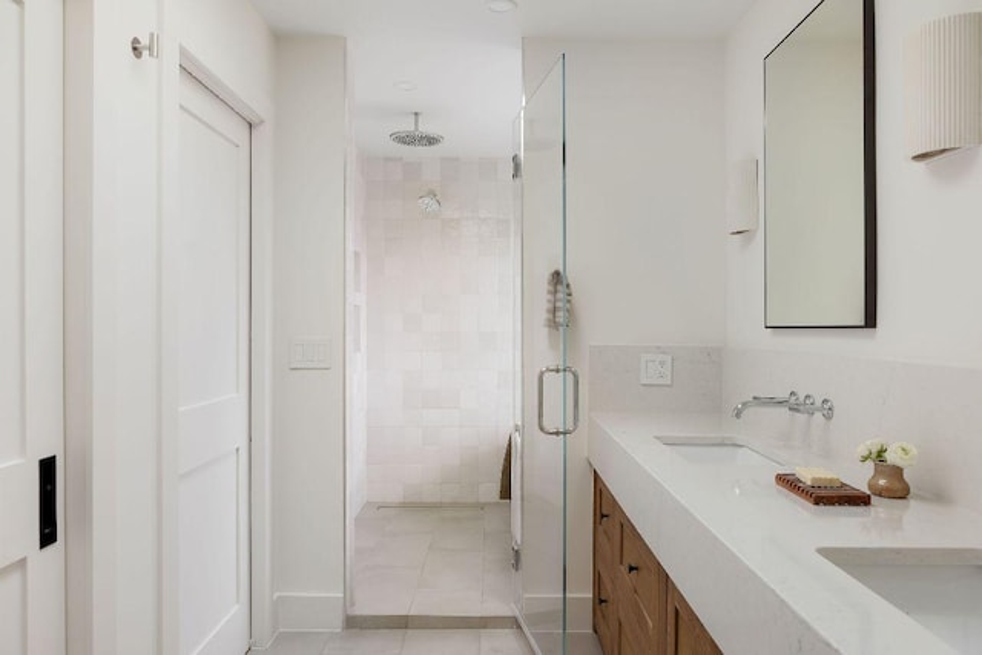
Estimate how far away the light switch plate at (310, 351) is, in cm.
269.3
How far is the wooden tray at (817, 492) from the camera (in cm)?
131.4
